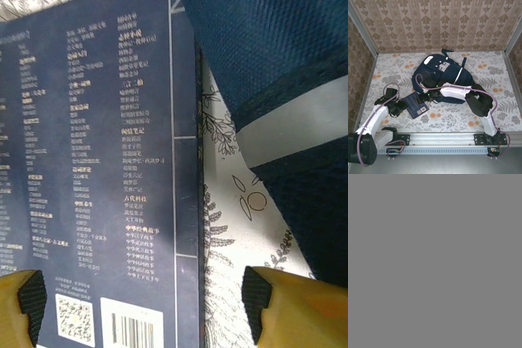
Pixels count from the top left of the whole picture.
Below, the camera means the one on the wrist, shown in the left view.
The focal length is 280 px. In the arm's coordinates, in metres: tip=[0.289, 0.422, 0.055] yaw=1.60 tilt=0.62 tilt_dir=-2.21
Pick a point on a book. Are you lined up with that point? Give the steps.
Book: pixel (87, 145)
Spot straight below the gripper: (179, 252)
Offset right in the image: about -0.044 m
Offset up in the image: about 0.046 m
Image right, in the arm's axes = (cos(yaw), sin(yaw)) = (cos(1.60), sin(1.60)) = (-0.029, 1.000)
Image up, in the arm's axes = (-sin(yaw), cos(yaw)) = (-1.000, -0.029)
Move = offset right * image right + offset up * image up = -0.044 * (-0.029, 1.000) + 0.046 * (-1.000, -0.029) = (-0.045, -0.045) m
Goal = tip + move = (0.289, 0.422) + (-0.045, -0.045) = (0.244, 0.377) m
Length of the move = sqrt((-0.045)^2 + (-0.045)^2) = 0.064 m
Lined up (within 0.02 m)? 0.064 >= 0.02, so no
